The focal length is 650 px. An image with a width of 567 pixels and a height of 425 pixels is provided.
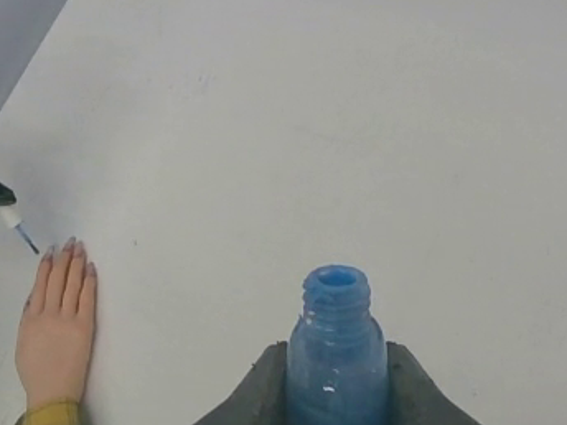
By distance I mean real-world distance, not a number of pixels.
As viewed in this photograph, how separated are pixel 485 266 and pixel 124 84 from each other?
485mm

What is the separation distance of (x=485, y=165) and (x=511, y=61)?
11.3 cm

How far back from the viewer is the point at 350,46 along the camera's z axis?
2.294ft

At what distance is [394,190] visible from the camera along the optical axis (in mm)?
609

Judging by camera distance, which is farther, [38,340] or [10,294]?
[10,294]

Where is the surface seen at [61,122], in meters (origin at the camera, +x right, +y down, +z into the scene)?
(-0.265, -0.106, 0.816)

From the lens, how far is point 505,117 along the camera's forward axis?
598 millimetres

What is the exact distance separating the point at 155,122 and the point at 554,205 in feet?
1.459

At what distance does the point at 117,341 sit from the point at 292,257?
198 mm

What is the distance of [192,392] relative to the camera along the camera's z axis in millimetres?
599

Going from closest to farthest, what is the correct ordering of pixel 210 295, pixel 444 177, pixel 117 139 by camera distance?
pixel 444 177, pixel 210 295, pixel 117 139

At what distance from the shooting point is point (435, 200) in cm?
58.9

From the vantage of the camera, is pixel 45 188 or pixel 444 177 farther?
pixel 45 188

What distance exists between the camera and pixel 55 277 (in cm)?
69.0

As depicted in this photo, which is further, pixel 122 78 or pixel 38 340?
pixel 122 78

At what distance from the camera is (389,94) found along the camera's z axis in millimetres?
656

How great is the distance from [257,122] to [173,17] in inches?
8.21

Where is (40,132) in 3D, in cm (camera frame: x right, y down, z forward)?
(-29.3, -9.5, 82.3)

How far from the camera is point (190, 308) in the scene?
0.637m

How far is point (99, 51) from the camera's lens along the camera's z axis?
843 mm

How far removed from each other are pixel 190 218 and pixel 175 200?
3.1 cm

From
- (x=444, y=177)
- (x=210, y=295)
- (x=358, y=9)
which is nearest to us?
(x=444, y=177)

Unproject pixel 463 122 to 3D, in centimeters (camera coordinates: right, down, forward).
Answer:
(17.3, -8.5, 61.2)
